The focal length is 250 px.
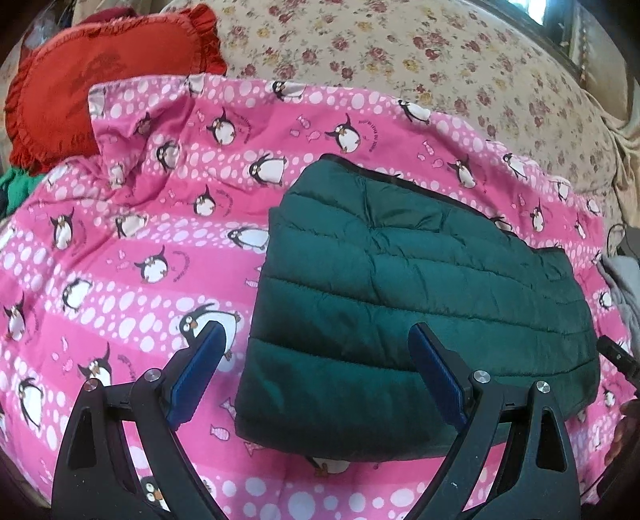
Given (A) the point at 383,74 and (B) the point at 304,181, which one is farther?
(A) the point at 383,74

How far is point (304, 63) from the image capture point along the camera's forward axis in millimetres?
302

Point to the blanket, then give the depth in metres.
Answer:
(132,248), 0.249 metres

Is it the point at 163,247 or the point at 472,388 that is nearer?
the point at 472,388

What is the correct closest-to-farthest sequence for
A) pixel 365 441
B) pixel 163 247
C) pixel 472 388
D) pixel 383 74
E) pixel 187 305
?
pixel 472 388, pixel 365 441, pixel 187 305, pixel 163 247, pixel 383 74

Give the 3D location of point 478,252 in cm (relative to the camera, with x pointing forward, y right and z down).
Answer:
(17.7, 13.7, -0.8)

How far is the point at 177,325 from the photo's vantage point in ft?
0.591

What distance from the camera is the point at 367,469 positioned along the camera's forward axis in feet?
0.409

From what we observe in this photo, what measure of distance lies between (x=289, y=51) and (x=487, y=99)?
0.345 meters

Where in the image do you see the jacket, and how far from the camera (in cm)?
[420, 304], 14.9 cm

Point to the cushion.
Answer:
(80, 88)

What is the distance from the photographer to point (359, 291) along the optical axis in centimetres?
15.4

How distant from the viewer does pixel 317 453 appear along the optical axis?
0.110 metres

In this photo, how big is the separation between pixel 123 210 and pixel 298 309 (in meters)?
0.322

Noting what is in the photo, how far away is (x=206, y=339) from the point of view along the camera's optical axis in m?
0.094

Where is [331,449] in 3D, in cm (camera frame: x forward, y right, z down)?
(10.8, 0.8, 10.3)

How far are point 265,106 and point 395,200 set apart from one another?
0.776ft

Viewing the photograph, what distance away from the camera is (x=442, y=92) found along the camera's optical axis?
29.1 centimetres

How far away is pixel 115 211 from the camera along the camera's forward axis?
0.868 feet

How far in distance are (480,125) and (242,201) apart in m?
0.411
